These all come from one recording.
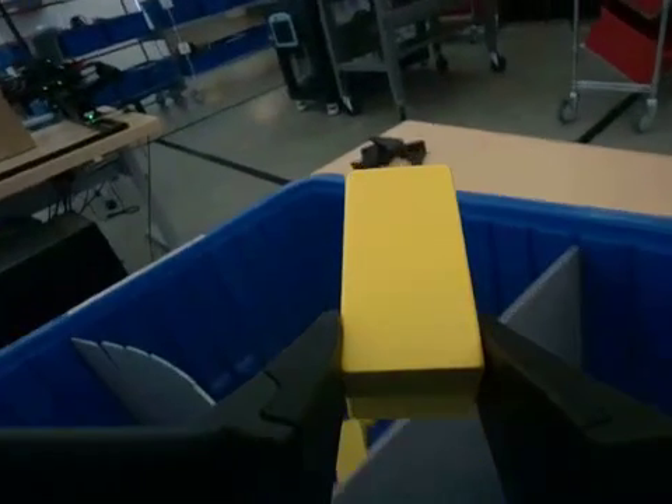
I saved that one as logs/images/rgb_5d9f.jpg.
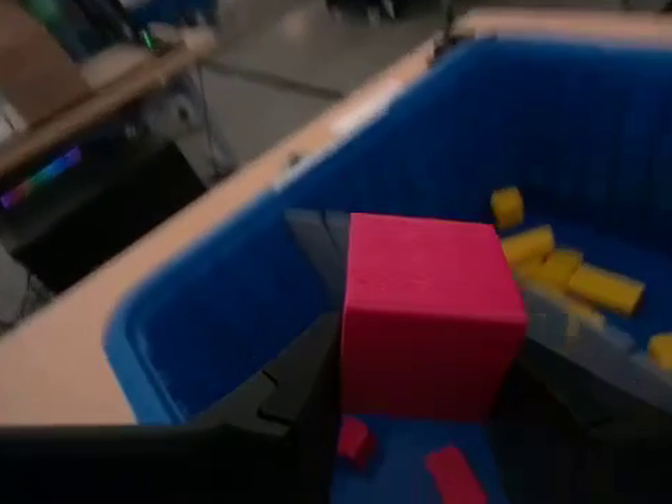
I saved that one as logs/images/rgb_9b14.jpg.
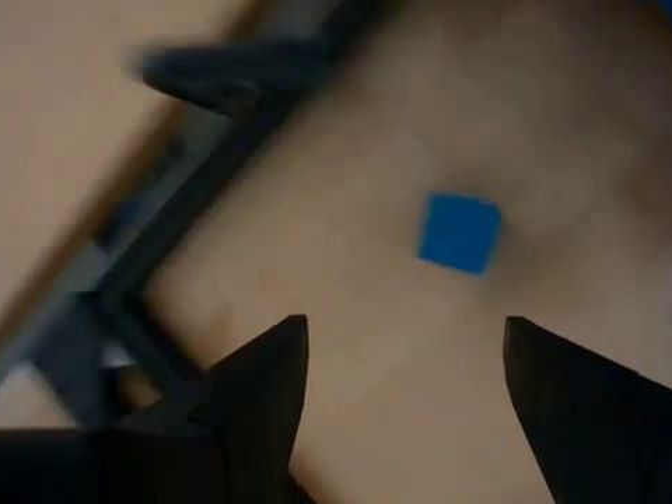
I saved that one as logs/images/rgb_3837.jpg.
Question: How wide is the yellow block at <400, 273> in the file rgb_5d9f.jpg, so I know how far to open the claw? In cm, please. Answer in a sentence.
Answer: The physical width of the yellow block at <400, 273> in the file rgb_5d9f.jpg comes out to 2.8 centimeters.

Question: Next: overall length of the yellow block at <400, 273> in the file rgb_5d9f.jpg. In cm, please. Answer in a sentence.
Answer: The estimated length of the yellow block at <400, 273> in the file rgb_5d9f.jpg is 6.4 centimeters.

